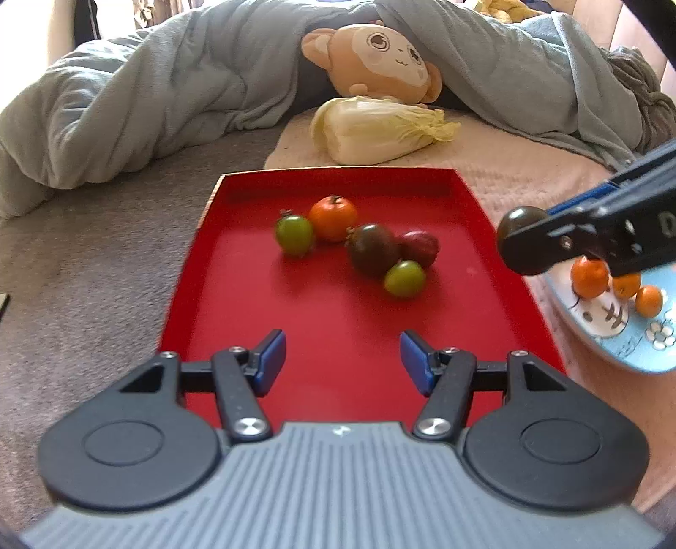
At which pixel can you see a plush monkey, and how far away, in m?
(376, 59), 0.381 m

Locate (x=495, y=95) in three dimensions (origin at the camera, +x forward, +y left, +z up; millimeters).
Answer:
(434, -260, 281)

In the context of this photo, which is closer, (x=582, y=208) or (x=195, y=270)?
(x=582, y=208)

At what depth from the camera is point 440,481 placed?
0.042m

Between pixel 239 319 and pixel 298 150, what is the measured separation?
0.259 m

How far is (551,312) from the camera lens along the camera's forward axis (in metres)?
0.211

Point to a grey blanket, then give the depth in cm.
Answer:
[147,101], 33.4 cm

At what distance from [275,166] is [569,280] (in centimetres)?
33.0

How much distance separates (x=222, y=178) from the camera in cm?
28.1

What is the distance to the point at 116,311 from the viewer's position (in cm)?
22.0

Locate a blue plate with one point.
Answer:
[625,337]

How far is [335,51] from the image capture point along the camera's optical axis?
0.390 metres

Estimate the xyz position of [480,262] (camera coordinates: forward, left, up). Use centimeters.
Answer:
(25.1, -11.9, -0.2)

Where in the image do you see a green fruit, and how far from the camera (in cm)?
(293, 235), 24.1 cm

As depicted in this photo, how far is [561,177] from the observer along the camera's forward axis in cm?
34.9

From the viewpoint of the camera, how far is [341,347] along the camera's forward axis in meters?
0.199

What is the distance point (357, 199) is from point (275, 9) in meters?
0.381

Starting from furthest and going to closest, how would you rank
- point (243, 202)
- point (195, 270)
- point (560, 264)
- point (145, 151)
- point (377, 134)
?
point (145, 151) > point (377, 134) > point (243, 202) > point (560, 264) > point (195, 270)

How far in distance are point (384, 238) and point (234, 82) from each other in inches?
16.10

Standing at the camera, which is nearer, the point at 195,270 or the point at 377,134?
the point at 195,270

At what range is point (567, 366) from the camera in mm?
176

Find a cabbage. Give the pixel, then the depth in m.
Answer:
(376, 130), 0.334 m
